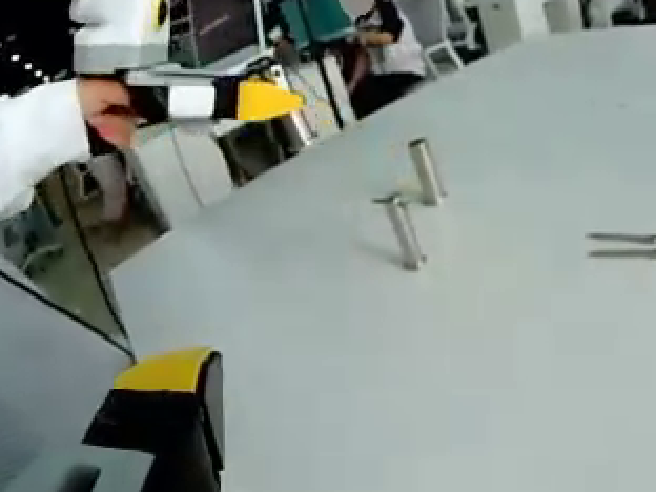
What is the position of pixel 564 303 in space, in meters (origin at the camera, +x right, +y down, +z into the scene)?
(0.142, 0.041, 0.246)

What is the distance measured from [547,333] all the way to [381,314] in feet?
0.396

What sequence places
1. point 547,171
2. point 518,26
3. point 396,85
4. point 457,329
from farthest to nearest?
1. point 518,26
2. point 396,85
3. point 547,171
4. point 457,329

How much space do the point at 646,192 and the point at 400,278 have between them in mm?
217

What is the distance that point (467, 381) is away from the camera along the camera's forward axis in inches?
9.20

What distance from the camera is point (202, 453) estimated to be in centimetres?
8.4

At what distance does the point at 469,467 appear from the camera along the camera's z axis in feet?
0.617

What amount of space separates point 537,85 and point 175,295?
2.080ft

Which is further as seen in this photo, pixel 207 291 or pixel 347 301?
pixel 207 291

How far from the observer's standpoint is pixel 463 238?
35.6 cm

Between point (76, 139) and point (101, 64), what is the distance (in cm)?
6.1

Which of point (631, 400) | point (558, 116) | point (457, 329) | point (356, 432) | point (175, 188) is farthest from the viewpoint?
point (175, 188)

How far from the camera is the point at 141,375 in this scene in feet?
0.333

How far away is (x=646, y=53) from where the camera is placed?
59.2cm

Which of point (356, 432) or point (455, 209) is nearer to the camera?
point (356, 432)

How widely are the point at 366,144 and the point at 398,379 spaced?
0.489m

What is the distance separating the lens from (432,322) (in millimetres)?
288

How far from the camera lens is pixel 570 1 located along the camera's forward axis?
3071 mm

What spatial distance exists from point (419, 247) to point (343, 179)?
25.8cm

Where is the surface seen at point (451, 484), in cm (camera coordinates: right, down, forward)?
(4.9, 11.6, 18.5)

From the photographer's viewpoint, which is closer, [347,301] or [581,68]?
[347,301]

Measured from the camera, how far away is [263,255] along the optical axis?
0.475 meters

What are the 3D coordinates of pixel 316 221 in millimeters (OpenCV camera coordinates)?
(-13, -26, 498)
